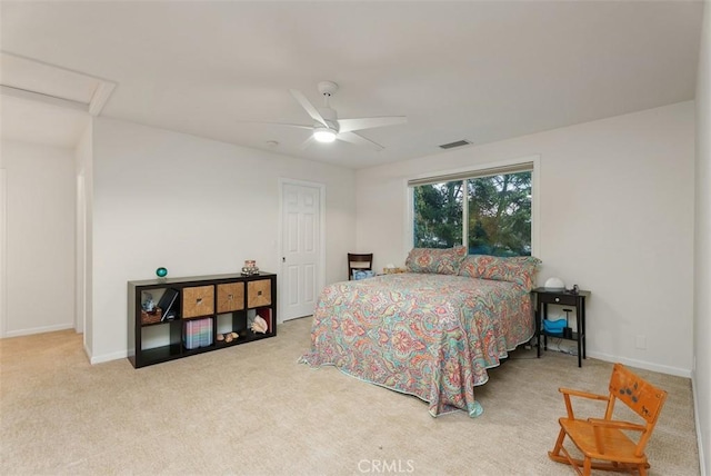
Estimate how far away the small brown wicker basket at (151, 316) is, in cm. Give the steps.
Endpoints: (140, 315), (162, 315)
Actual span ≈ 22.2 cm
Apparent span = 162 − 140 = 22 px
Focal length ≈ 340 px
Depth = focal length × actual span / apparent span = 340 × 22.2 / 22 = 343.1 cm
